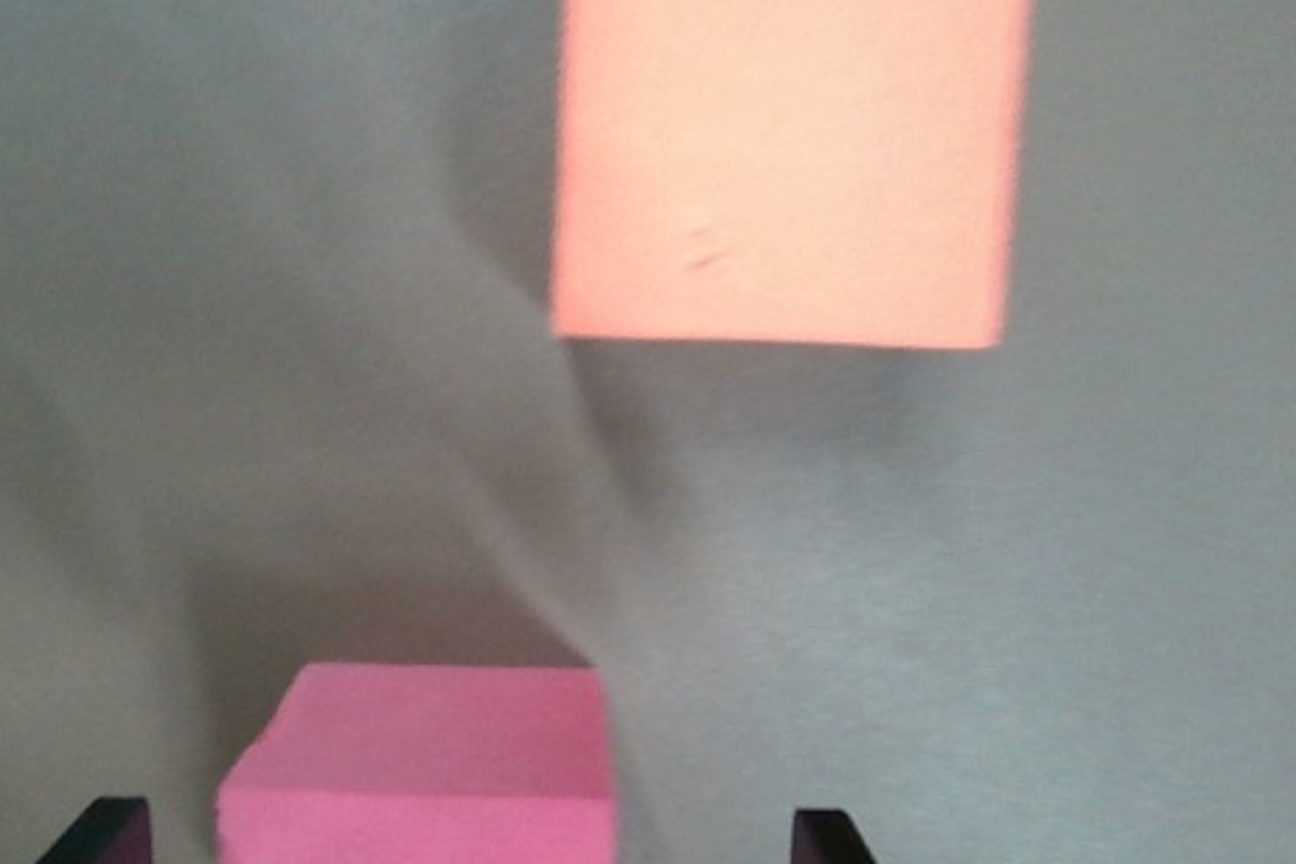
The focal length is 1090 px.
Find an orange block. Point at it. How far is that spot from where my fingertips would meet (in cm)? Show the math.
Where the fingertips would meet: at (473, 863), depth ≈ 16.4 cm
Orange block: at (798, 63), depth ≈ 14.5 cm
Ahead = object depth − fingertip depth = 14.5 − 16.4 = -1.9 cm
Right of the fingertips ≈ 4.5 cm
Down from the fingertips ≈ -11.4 cm
Straight-line distance = √(ahead² + right² + down²) = √((-1.9)² + 4.5² + (-11.4)²) = 12.4 cm
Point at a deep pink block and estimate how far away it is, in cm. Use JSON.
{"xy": [416, 817], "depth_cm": 15.2}
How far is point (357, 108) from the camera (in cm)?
20.3
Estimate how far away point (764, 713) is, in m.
0.22
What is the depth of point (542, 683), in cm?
20.8
